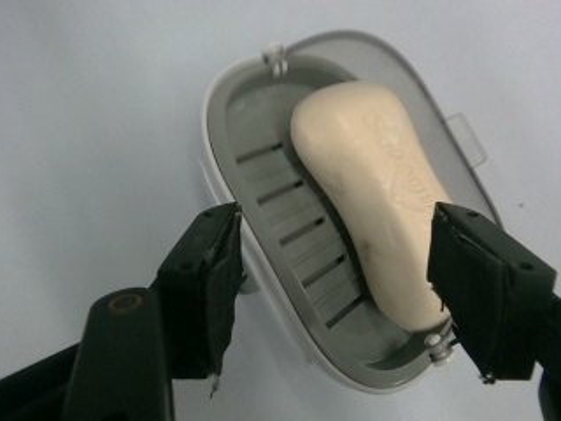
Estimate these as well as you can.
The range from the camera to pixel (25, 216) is 17.7 cm.
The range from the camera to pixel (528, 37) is 19.5 cm.
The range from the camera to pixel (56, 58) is 18.3 cm.
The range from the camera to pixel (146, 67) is 18.5 cm.
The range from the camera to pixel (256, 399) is 17.5 cm.
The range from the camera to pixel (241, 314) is 17.8 cm.
